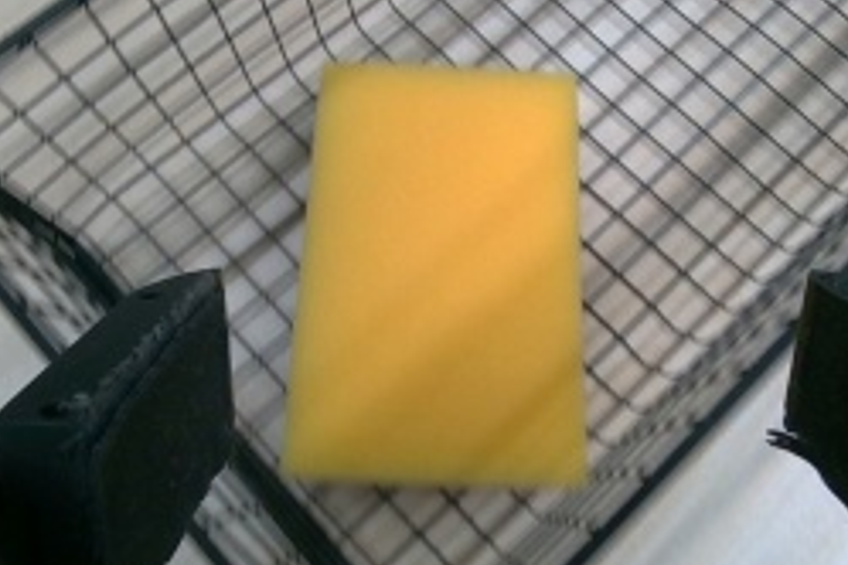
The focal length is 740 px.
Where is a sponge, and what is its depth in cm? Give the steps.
Location: (441, 277)
Edges: (435, 486), (446, 68)
Size in the image = √((446 - 435)² + (486 - 68)²) = 418 px
Real size ≈ 10.6 cm
Depth = focal length × real size / size in the image = 740 × 10.6 / 418 = 18.8 cm
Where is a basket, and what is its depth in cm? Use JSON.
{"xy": [778, 59], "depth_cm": 23.3}
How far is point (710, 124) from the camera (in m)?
0.225
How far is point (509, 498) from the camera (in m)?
0.194
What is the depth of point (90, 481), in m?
0.063
